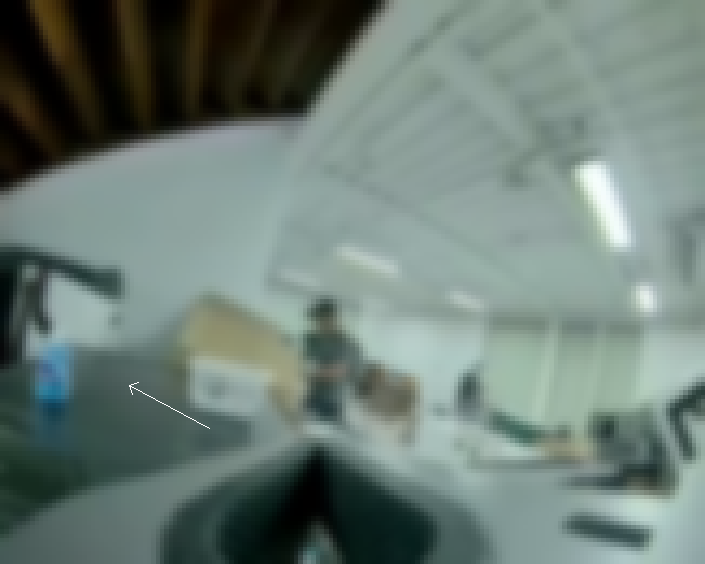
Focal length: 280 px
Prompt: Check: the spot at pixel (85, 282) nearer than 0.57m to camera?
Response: No.

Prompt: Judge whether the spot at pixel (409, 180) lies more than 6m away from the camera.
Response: No.

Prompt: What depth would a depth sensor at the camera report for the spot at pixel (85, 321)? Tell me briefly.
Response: Estimated at 0.78m.

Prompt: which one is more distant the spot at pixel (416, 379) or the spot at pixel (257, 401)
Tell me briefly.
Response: The spot at pixel (416, 379) is further away.

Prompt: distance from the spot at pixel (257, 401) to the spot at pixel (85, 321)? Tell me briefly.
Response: roughly 0.93m

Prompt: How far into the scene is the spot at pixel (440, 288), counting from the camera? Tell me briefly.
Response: Close to 4.95m.

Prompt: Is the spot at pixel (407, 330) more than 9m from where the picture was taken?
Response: No.

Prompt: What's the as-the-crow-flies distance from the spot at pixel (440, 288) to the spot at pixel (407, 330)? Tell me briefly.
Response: Somewhere around 1.30m.

